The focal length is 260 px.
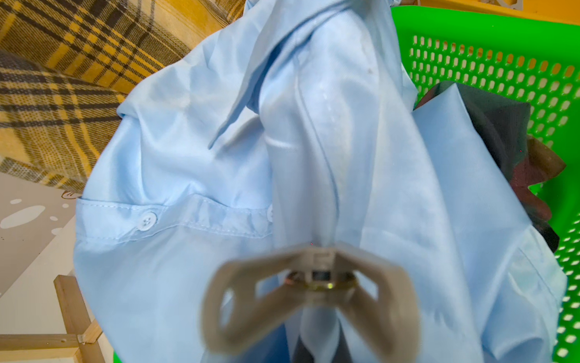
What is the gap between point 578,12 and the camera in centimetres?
24.9

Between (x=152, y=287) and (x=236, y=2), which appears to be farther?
(x=236, y=2)

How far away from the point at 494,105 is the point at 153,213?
0.800ft

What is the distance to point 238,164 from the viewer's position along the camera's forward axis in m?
0.175

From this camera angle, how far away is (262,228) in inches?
6.39

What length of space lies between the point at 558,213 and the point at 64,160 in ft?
1.148

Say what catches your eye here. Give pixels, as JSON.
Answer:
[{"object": "blurred beige clothespin", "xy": [318, 257]}]

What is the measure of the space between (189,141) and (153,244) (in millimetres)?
65

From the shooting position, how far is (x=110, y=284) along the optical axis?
0.517 ft

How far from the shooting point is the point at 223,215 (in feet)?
0.561

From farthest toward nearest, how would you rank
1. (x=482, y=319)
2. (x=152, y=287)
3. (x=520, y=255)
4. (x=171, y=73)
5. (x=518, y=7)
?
(x=518, y=7), (x=171, y=73), (x=152, y=287), (x=520, y=255), (x=482, y=319)

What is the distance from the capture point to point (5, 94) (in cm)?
14.8

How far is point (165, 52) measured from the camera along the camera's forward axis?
0.250 metres

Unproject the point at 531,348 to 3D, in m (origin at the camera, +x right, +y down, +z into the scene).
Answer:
(0.087, 0.057, 0.087)

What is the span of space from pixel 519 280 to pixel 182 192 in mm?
197

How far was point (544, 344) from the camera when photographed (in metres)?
0.086

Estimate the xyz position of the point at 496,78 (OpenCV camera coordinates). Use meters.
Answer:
(0.167, -0.078, 0.197)

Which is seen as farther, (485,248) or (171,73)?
(171,73)
